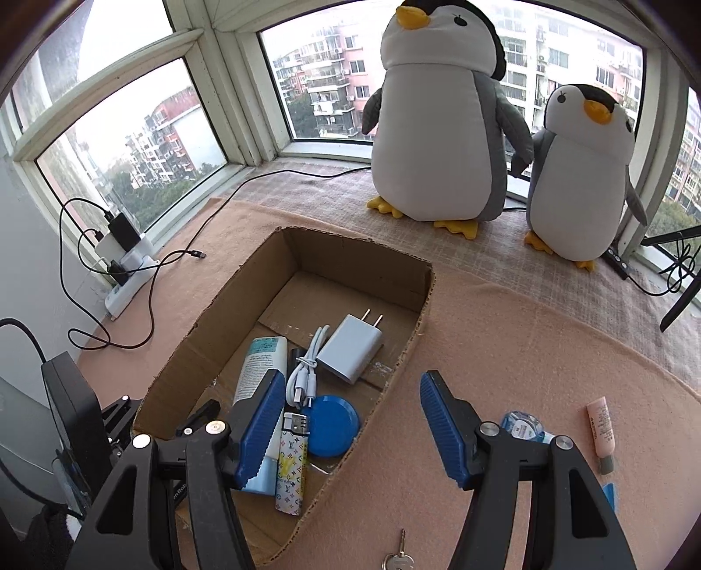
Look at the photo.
How far into the scene is the point at (423, 530), counting from the camera? In inches, please.
6
How far is it from the point at (423, 530) over to the point at (408, 300)? In inches, please.
8
Where along the depth axis is the point at (408, 300), counting from the camera? In inches, please.
10
For this image, determine the depth of the point at (162, 246). In inches, please.
17
How far is the point at (185, 132) from where the picture was taken? In inches, please.
16
From the camera's viewpoint, is the point at (342, 364) closer in than the point at (505, 298)?
Yes
